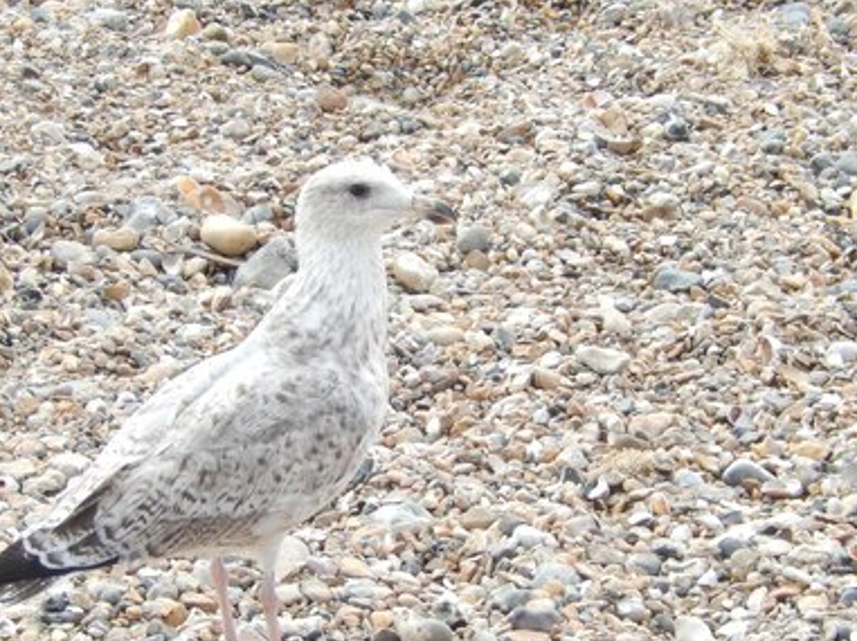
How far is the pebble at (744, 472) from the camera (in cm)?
668.8
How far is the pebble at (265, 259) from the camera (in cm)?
788.7
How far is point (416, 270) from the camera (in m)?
7.93
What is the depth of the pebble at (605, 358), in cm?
729.7
